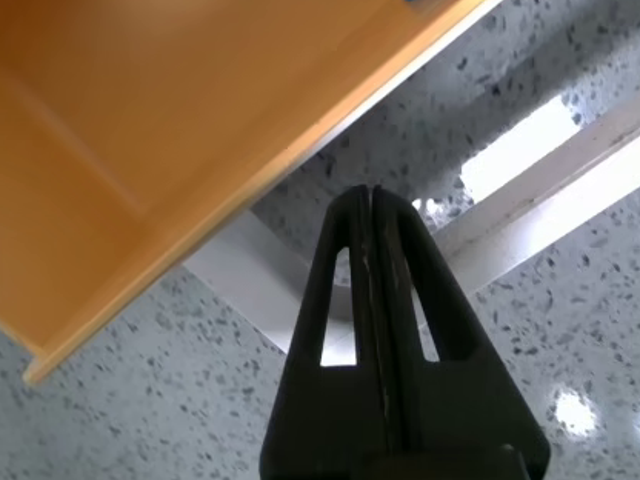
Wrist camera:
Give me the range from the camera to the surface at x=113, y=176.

Roughly 12.9cm

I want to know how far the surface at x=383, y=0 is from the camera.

Roughly 10.7cm

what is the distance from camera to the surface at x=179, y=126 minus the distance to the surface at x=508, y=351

Roughly -4.8cm

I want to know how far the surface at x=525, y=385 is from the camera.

Roughly 17.6cm

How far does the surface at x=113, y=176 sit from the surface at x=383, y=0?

Roughly 8.0cm

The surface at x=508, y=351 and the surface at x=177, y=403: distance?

Roughly 12.0cm

